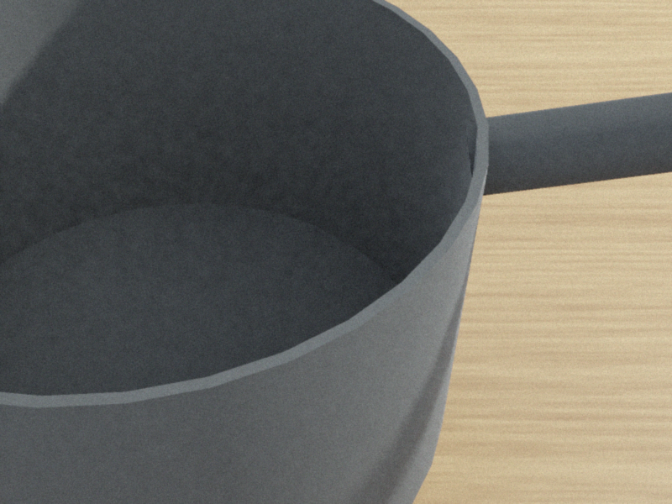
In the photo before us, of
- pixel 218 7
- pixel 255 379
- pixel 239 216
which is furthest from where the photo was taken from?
pixel 239 216

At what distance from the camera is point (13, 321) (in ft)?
1.185

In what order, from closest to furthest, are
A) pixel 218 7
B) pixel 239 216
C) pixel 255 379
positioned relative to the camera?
pixel 255 379 < pixel 218 7 < pixel 239 216

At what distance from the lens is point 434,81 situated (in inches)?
11.89

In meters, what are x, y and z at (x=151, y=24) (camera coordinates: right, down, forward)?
(-0.068, -0.084, 0.354)

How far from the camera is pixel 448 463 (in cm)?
32.1

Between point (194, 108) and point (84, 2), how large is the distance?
0.060 metres

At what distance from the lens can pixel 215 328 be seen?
359mm

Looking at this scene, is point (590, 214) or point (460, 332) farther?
point (590, 214)

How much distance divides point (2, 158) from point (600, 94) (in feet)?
0.940

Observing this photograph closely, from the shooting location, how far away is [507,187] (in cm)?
26.8

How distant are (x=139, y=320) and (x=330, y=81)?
11.4 cm

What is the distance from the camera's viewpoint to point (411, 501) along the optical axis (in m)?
0.307

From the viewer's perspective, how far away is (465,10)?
1.772ft

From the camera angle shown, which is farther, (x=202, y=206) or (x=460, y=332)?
(x=202, y=206)

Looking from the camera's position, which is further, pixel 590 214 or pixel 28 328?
pixel 590 214

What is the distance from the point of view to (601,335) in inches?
14.28

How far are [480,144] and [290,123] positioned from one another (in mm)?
129

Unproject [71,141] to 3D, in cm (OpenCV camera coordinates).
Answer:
(-10.3, -4.3, 37.6)

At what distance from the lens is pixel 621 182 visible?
16.90 inches

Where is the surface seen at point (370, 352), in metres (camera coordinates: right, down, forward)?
(0.008, 0.023, 0.222)

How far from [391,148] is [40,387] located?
0.150 meters

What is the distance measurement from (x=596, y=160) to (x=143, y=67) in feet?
0.604
